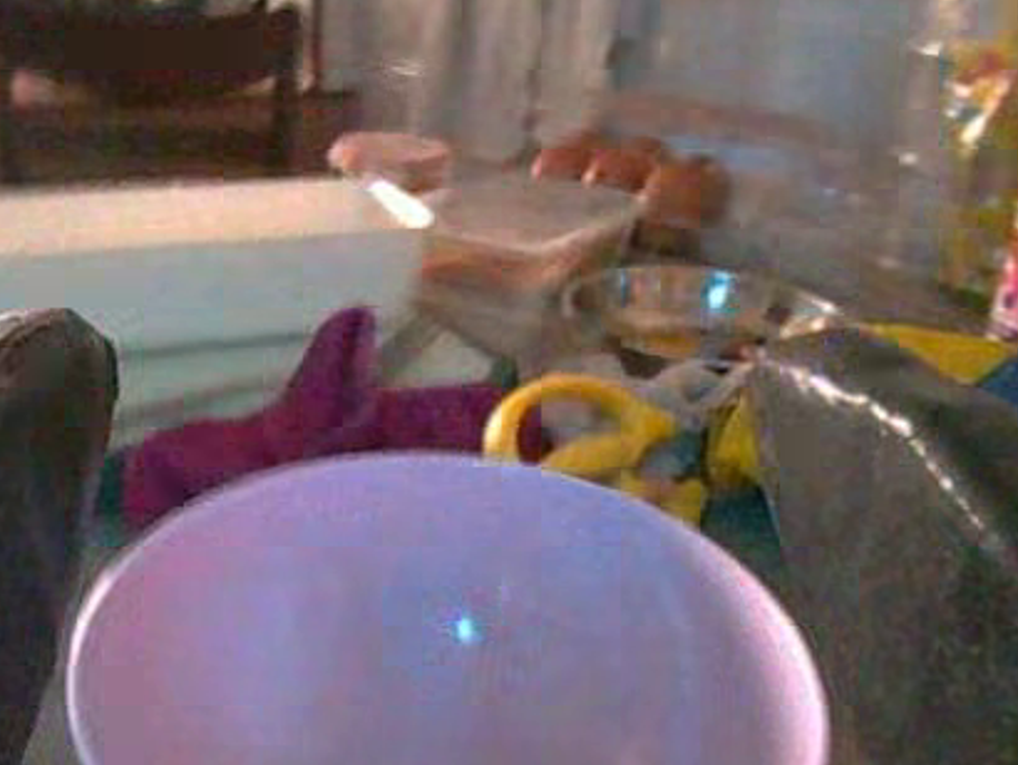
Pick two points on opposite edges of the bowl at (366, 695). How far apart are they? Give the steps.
True size: about 13.0 cm
Opposite edges: (68, 692), (822, 702)
Apparent size = sqrt((822 - 68)^2 + (702 - 692)^2) = 754 px
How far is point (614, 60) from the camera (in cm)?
85.6
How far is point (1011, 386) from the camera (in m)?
0.302
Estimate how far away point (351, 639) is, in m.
0.227
